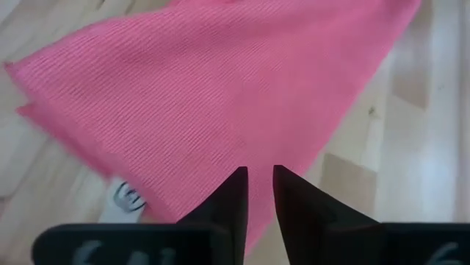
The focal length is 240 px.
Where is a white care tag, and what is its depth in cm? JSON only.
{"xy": [125, 205], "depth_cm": 13.1}
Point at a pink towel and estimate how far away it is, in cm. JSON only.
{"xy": [186, 91], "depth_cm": 14.6}
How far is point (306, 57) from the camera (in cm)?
17.9
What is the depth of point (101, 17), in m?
0.155
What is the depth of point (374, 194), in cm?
17.6
